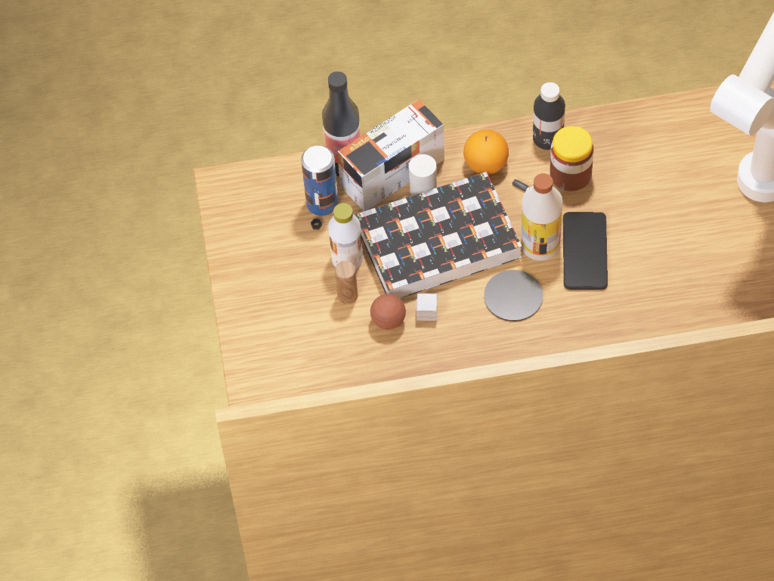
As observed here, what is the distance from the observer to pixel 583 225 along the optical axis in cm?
367.9

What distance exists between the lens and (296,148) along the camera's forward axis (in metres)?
4.725

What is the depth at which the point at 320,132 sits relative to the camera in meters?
4.745

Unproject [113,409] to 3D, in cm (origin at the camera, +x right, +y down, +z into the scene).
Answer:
(-53.4, 23.2, 441.5)

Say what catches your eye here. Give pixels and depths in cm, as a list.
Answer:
- jar (571, 158): 364.2 cm

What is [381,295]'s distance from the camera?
3.578m

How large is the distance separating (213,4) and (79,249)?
673 mm

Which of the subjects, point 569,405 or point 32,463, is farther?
point 32,463

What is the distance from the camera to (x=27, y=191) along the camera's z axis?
15.392 ft

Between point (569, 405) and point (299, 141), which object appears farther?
point (299, 141)

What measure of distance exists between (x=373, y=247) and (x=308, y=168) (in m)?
0.166

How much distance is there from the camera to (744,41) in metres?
4.830

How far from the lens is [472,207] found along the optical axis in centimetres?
367.1

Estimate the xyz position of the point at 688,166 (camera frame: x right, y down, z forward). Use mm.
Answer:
(498, -206, 3742)

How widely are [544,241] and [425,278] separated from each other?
0.649ft

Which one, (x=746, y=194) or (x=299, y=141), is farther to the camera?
(x=299, y=141)

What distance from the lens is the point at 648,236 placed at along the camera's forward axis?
3673 millimetres

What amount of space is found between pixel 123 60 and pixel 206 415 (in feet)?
2.932
